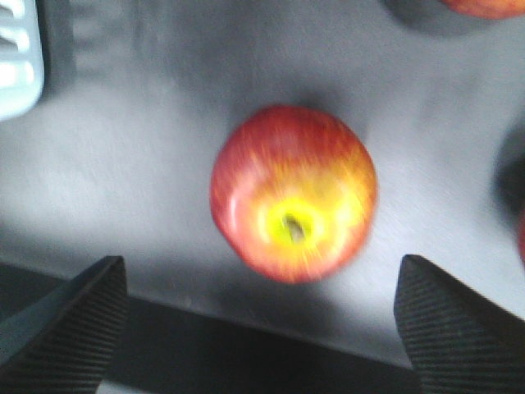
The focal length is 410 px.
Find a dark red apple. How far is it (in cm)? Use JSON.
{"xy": [294, 193], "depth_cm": 14.6}
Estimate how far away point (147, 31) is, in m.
0.221
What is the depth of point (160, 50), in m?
0.223
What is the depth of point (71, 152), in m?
0.252
